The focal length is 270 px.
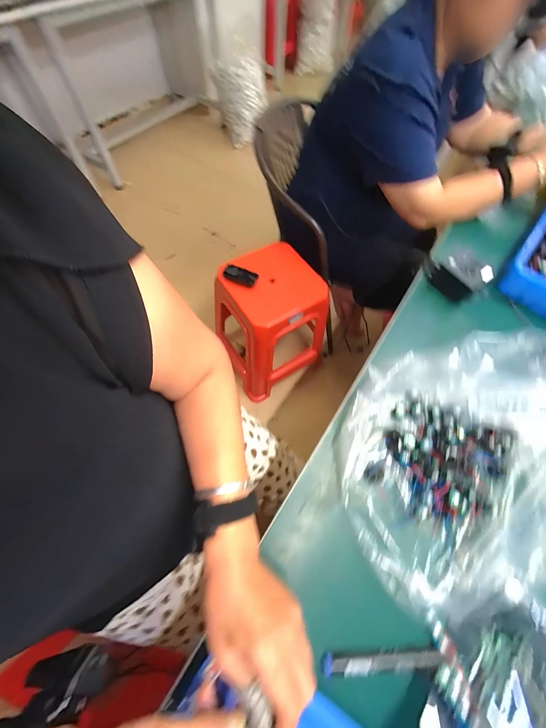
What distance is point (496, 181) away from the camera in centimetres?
58.2

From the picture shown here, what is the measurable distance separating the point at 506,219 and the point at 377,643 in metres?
0.932

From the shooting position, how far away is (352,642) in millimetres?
299

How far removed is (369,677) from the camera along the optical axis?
281 millimetres

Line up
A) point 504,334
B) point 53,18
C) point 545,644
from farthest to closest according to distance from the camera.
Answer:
point 53,18, point 504,334, point 545,644

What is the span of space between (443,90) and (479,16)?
5.52 inches

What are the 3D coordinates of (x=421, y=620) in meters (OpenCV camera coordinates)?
(0.166, 0.287, 0.301)

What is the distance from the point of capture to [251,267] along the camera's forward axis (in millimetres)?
895

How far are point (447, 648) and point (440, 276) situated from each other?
1.833 feet

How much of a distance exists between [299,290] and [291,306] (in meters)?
0.062

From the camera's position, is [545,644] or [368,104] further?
[368,104]

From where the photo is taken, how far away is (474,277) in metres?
0.506

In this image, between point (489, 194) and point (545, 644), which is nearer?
point (545, 644)

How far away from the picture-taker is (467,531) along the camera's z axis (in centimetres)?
33.8

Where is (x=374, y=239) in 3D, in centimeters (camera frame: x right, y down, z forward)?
(33.8, -41.5, 90.2)

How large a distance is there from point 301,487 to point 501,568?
24.4 centimetres

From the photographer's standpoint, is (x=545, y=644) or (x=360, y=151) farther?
(x=360, y=151)

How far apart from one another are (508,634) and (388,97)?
91.6cm

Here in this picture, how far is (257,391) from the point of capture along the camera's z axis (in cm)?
117.5

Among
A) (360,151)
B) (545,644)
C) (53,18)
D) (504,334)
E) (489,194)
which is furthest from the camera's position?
(53,18)

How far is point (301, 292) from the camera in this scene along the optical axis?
89.7 centimetres

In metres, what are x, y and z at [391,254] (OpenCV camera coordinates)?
(0.397, -0.367, 0.906)

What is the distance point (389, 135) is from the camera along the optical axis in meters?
0.649
